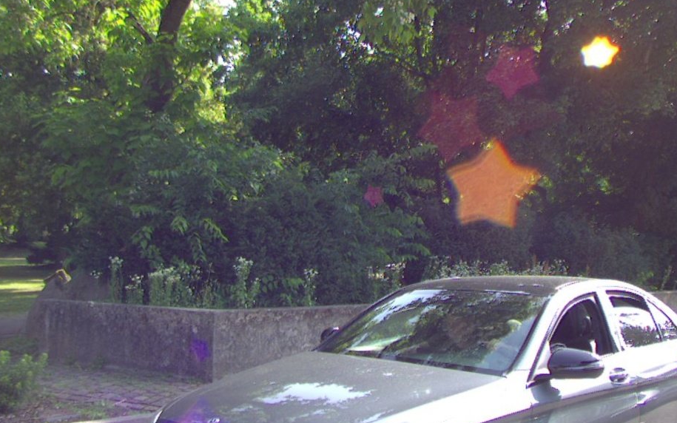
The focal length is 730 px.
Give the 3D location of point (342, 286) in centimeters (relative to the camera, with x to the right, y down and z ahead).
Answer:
(4, 113, 1139)

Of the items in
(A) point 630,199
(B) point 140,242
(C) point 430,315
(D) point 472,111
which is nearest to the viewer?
(C) point 430,315

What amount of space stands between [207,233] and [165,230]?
0.61 meters

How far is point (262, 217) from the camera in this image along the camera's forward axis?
33.7 ft

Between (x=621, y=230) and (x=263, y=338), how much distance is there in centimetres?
1304

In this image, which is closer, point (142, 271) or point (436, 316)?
point (436, 316)

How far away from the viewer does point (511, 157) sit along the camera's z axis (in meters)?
15.1

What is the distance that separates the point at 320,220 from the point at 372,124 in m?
8.96

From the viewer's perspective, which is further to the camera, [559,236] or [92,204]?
[559,236]

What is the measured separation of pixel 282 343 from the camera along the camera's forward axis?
29.2 feet

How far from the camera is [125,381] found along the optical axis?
7.77m

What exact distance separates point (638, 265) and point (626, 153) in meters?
11.8

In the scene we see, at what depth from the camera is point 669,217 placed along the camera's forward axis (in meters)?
20.5

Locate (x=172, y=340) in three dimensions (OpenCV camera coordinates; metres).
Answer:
(-1.95, 1.45, 8.36)

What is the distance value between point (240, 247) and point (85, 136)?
4524 millimetres

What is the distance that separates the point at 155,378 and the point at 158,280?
1.35 m

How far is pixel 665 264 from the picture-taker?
2093 cm

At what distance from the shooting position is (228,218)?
33.3 feet

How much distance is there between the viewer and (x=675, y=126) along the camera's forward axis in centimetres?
2131

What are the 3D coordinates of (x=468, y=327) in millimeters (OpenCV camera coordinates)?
(874, 760, 5030)

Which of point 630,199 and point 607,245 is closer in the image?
point 607,245

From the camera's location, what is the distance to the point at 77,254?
10.3 m

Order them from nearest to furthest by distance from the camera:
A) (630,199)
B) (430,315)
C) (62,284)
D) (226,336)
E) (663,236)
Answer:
(430,315), (226,336), (62,284), (663,236), (630,199)
